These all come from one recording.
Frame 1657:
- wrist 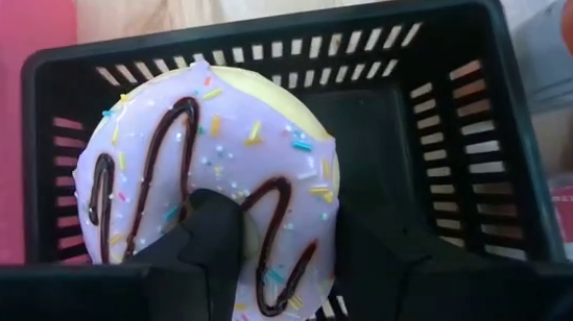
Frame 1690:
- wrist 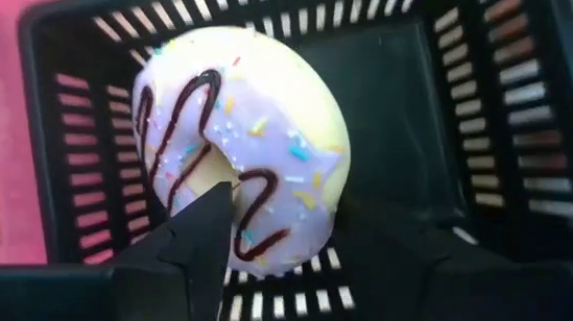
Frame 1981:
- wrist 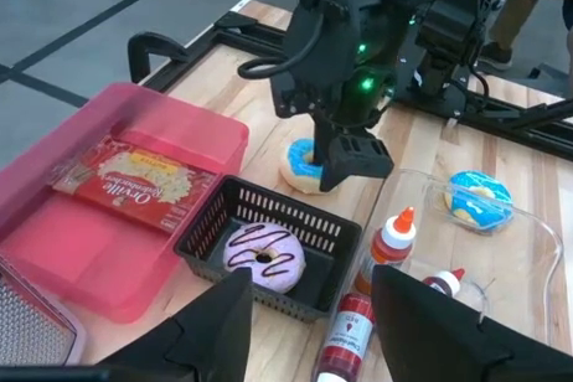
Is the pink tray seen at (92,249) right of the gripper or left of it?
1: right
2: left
2
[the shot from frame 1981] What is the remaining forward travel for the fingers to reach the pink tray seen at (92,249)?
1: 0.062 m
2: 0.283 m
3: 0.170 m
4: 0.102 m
2
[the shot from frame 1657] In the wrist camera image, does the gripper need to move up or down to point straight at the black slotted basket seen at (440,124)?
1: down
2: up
2
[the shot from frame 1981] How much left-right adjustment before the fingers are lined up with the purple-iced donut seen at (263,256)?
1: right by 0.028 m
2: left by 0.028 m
2
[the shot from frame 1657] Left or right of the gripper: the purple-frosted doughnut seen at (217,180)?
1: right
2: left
2
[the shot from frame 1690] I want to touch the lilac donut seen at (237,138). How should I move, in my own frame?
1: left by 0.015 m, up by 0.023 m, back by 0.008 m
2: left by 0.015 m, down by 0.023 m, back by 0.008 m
1
